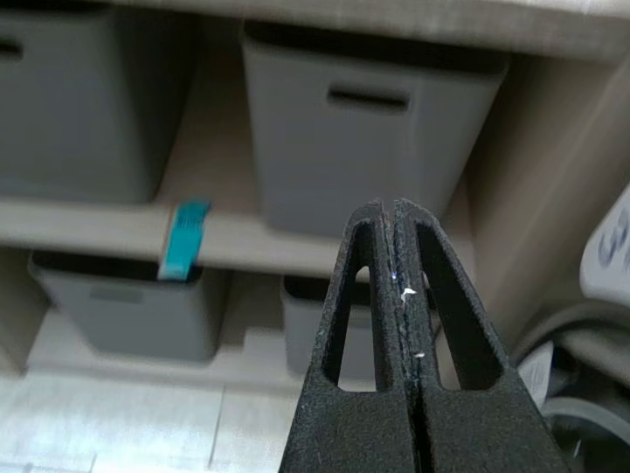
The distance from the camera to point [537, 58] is 57 cm.
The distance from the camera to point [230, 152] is 85 cm.
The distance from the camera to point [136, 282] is 84 cm.
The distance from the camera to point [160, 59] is 72 cm.
